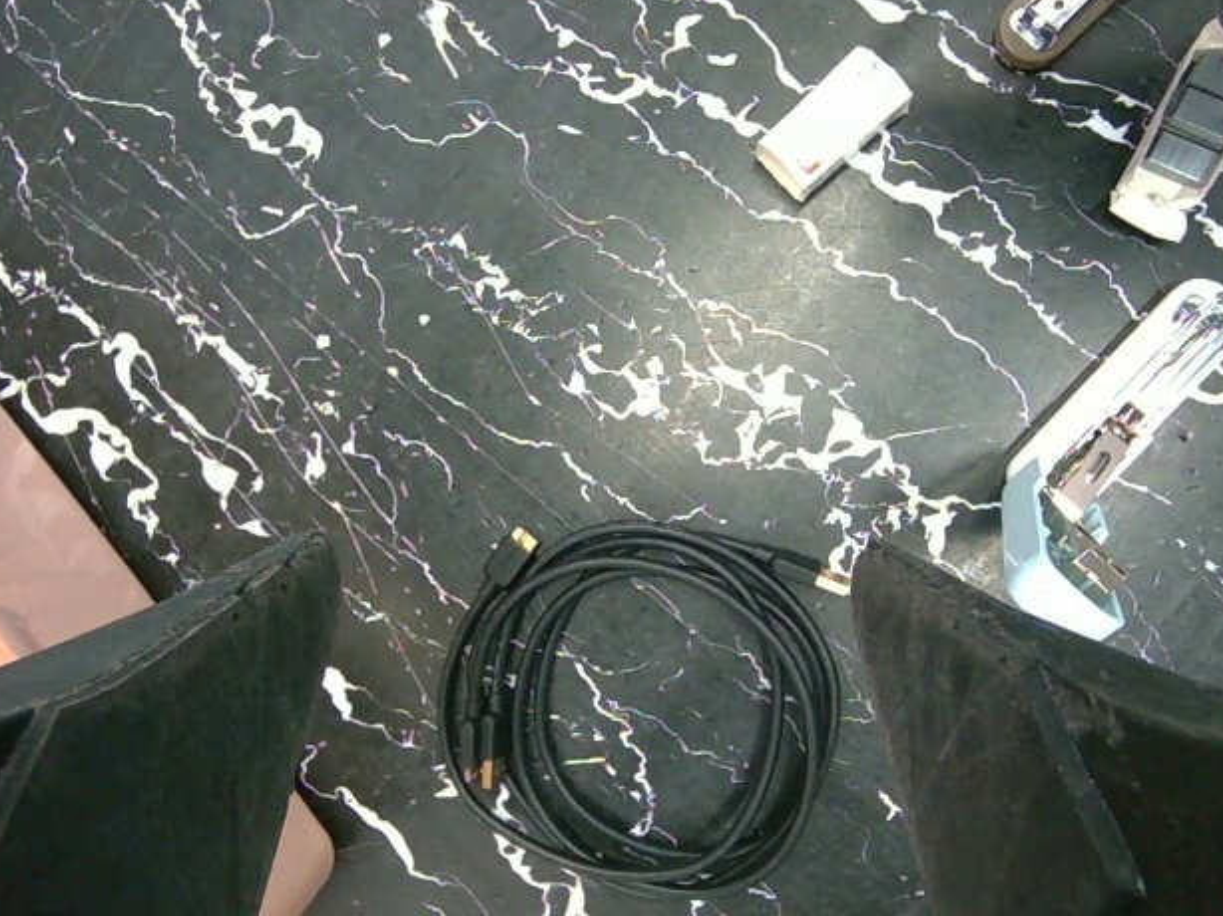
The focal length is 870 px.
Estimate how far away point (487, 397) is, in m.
0.374
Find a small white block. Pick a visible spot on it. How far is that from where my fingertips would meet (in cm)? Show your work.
Where the fingertips would meet: at (591, 549), depth ≈ 14.9 cm
Small white block: at (859, 98), depth ≈ 32.6 cm
Ahead = object depth - fingertip depth = 32.6 - 14.9 = 17.7 cm
Right of the fingertips ≈ 9.9 cm
Down from the fingertips ≈ -15.0 cm
Distance = √(ahead² + right² + down²) = √(17.7² + 9.9² + (-15.0)²) = 25.2 cm
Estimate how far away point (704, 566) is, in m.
0.351
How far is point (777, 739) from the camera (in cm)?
34.1
